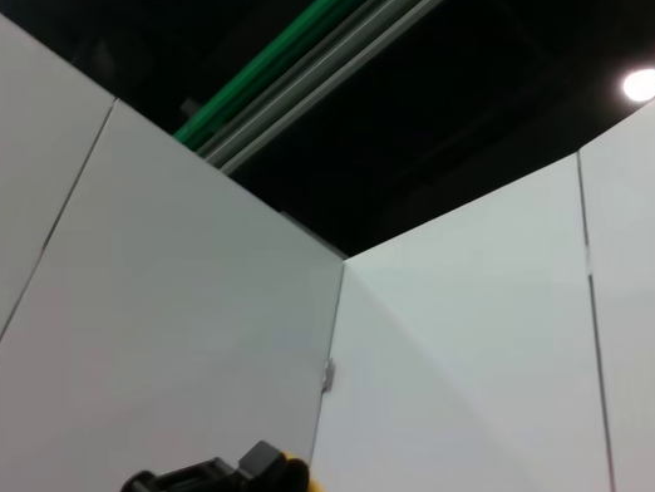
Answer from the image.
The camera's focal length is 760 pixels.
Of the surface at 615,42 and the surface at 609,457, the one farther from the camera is the surface at 615,42.
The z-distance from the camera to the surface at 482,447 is 77.0 centimetres.
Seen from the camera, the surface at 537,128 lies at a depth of 267.3 centimetres.
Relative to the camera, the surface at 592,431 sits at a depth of 69.5 centimetres.
